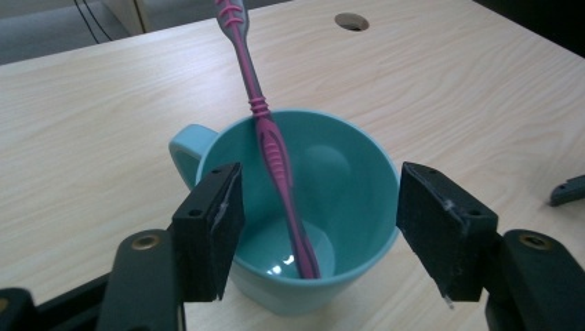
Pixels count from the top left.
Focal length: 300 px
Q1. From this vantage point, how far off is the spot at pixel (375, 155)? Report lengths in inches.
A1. Depth: 5.6 inches.

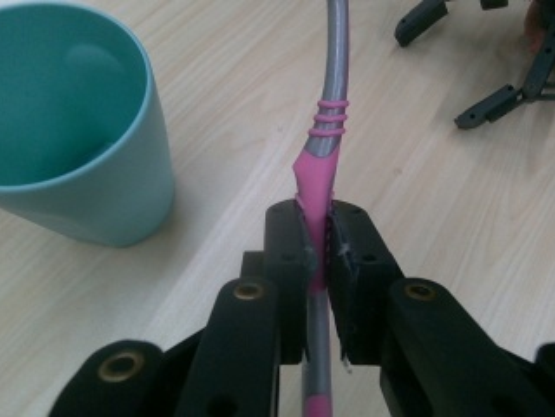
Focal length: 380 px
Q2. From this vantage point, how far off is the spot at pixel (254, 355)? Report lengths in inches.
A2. Depth: 2.2 inches.

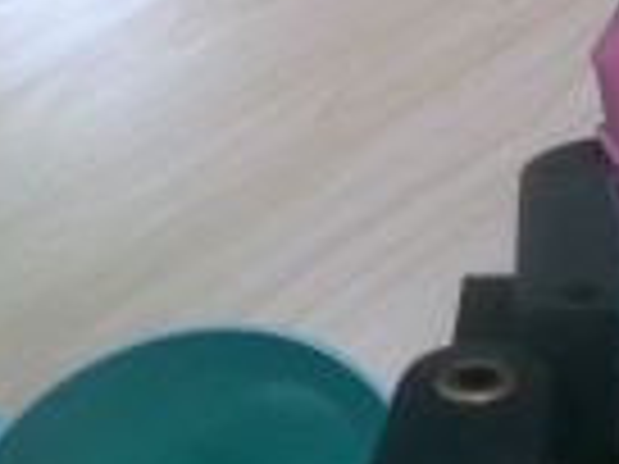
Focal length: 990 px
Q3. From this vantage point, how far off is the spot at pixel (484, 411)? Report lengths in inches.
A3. Depth: 2.7 inches.

